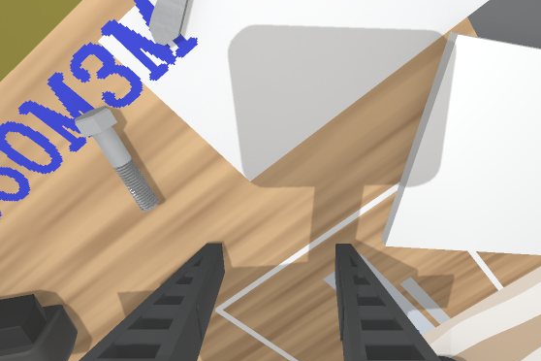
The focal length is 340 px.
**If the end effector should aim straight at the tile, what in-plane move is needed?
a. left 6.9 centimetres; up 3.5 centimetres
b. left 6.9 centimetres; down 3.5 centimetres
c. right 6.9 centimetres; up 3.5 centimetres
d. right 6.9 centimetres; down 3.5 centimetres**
c

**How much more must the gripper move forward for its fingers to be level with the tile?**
0.6 centimetres.

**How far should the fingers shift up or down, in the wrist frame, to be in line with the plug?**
Down 1.4 centimetres.

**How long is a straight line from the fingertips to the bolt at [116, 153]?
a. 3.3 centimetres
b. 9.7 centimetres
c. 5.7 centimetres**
c

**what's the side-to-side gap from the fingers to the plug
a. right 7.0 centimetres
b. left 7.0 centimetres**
b

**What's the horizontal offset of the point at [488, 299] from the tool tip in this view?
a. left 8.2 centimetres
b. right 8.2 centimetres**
b

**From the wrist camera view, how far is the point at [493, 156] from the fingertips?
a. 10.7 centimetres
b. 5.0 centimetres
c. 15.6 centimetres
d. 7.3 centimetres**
d

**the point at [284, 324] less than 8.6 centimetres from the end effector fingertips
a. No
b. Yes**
b

